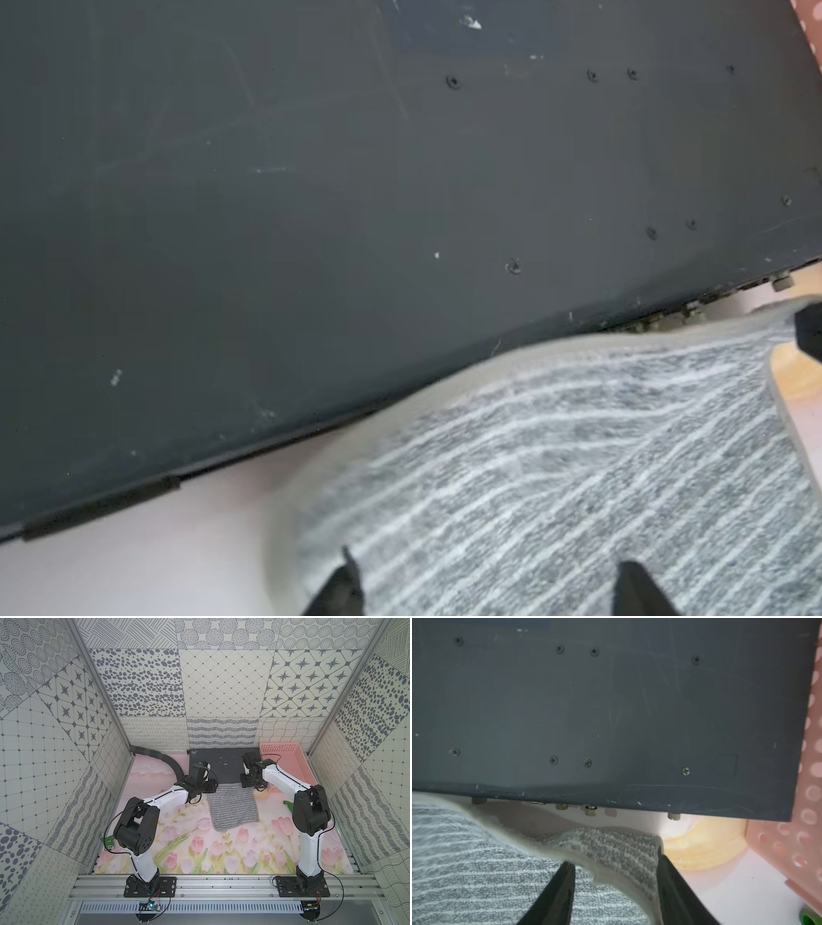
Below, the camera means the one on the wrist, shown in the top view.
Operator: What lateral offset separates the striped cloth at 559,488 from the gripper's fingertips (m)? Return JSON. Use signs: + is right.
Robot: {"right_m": 0.023}
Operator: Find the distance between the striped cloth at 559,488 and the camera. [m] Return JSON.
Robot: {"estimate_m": 0.173}
